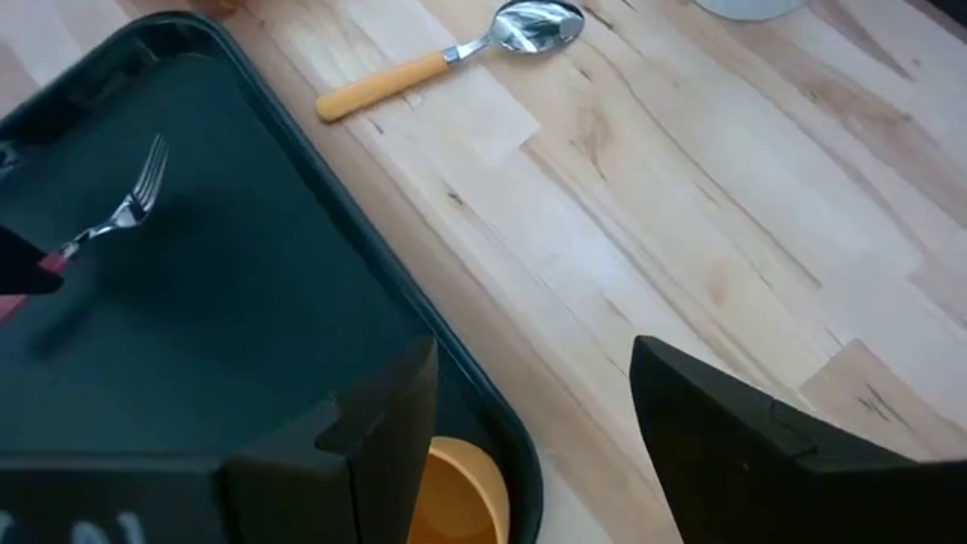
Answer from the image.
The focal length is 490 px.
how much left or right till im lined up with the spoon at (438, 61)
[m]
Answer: left 0.043
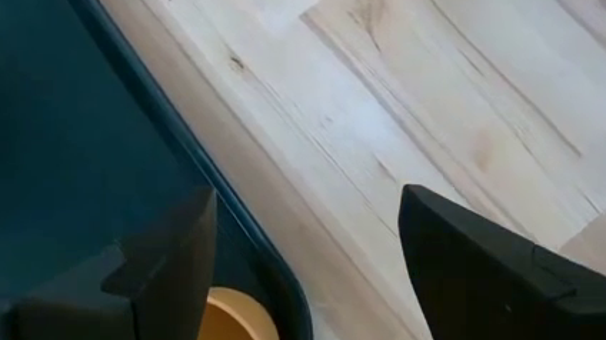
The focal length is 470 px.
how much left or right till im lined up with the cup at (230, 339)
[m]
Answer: left 0.029
